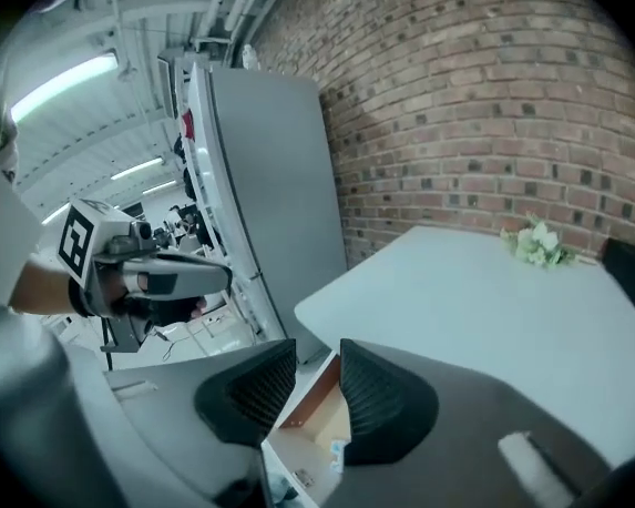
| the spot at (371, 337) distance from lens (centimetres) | 23.2 |
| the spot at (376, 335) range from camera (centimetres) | 23.3 |
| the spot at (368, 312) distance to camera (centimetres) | 28.2 |
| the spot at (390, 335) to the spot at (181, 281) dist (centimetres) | 27.5 |
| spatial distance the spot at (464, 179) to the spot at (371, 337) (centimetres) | 59.7 |
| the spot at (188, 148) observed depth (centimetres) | 75.4 |
